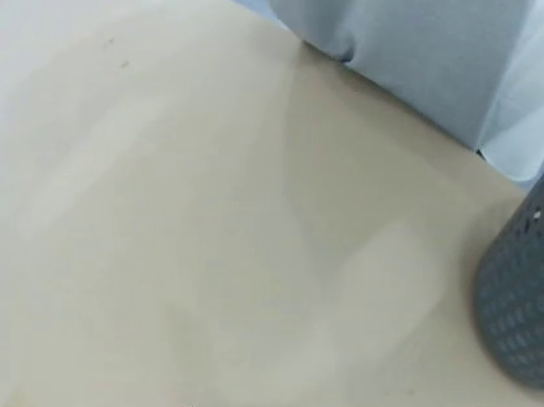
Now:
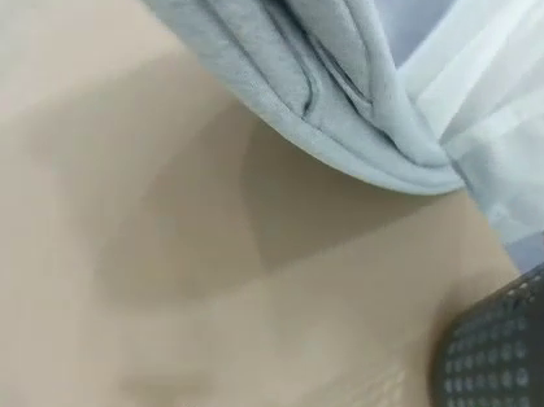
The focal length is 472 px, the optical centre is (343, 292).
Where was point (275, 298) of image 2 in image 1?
[299, 302]
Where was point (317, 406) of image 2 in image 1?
[373, 390]
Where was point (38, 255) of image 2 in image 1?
[65, 342]
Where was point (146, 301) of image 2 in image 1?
[178, 347]
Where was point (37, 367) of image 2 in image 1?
out of view
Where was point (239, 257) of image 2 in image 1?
[251, 275]
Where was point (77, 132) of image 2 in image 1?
[61, 217]
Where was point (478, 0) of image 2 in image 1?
out of view
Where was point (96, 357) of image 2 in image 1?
out of view
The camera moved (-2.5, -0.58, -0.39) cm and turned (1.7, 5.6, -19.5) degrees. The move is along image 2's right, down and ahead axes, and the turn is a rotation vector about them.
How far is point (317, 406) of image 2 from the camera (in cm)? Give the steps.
In image 1: (373, 390)
Lens distortion: small
With the camera's turn undone = (373, 390) rotated by (-1.7, -5.6, 19.5) degrees = (291, 401)
Shift in x = 291 − 317 = -26 px
Pixels from centre = 291 − 343 = -52 px
Depth = (focal length × move right − pixels from centre × move ahead) / shift = (472 × (-2.5) − (-52) × (-0.39)) / (-26) = (-1180 − 20.28) / (-26) = -1200.28 / (-26) = 46.2 cm
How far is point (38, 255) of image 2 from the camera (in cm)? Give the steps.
In image 1: (65, 342)
Lens distortion: too large to triangulate
Depth by eye ≈ 38.4 cm
